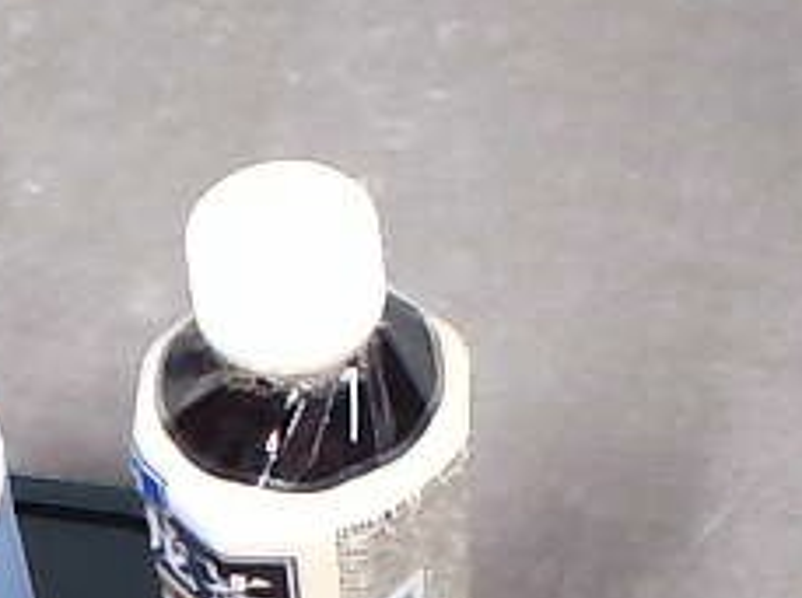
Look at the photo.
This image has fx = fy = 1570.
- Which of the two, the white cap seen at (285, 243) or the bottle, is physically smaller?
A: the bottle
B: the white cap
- B: the white cap
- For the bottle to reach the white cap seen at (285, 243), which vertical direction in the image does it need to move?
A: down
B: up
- B: up
